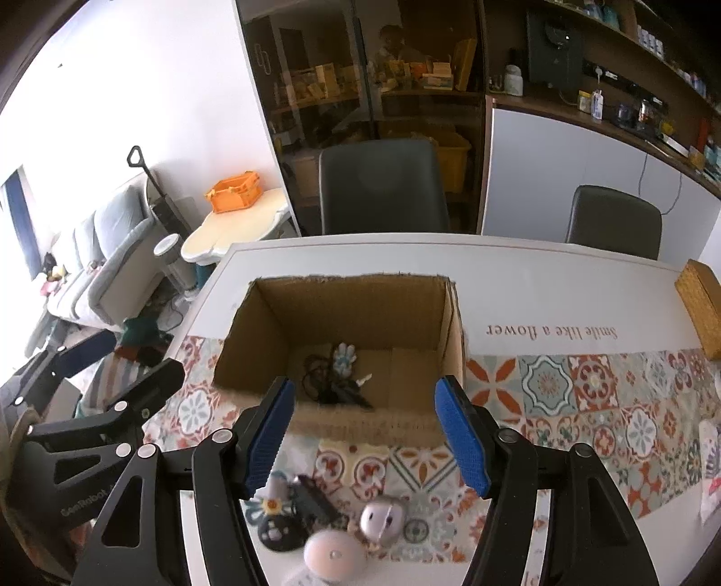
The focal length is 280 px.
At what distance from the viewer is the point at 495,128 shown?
69.3cm

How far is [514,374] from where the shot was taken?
353mm

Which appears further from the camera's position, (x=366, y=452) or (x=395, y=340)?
(x=395, y=340)

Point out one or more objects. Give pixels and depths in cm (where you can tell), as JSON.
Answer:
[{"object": "silver earbud-like case", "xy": [383, 521], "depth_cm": 23.7}, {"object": "remote", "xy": [276, 534], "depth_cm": 23.3}, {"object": "figurine", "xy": [345, 357], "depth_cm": 38.5}, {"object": "box", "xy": [453, 334]}, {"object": "charger", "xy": [336, 388], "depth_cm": 35.3}]

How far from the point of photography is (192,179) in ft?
4.714

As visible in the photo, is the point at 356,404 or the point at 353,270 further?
the point at 353,270

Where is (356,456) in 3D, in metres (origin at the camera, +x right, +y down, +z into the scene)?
(-0.011, 0.184, 0.317)

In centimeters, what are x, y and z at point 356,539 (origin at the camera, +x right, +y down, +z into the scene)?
(-0.9, 25.7, 23.3)

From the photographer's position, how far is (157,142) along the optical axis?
1.195 meters

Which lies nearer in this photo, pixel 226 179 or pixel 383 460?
pixel 383 460

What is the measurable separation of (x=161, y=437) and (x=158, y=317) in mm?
1717

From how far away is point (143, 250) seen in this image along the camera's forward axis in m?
1.446

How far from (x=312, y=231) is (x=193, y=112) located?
1.083 meters

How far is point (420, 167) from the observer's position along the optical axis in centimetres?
75.7

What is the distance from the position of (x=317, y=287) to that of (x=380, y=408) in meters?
0.174

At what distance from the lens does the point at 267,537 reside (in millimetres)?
231

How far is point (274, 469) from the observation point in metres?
0.313

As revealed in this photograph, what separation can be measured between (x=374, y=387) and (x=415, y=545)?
0.219 meters
